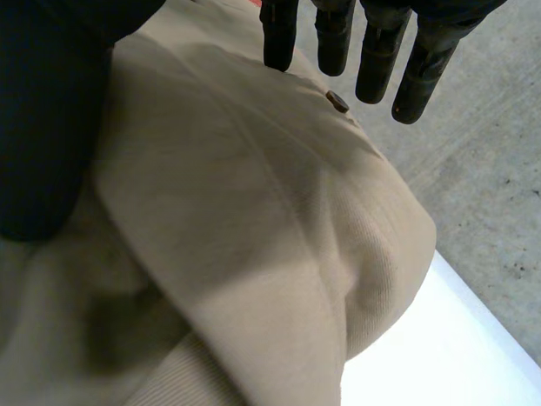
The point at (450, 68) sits 595 mm from the camera.
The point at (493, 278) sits 543 mm from the camera.
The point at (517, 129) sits 537 mm from the camera.
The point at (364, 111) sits 678 mm from the camera.
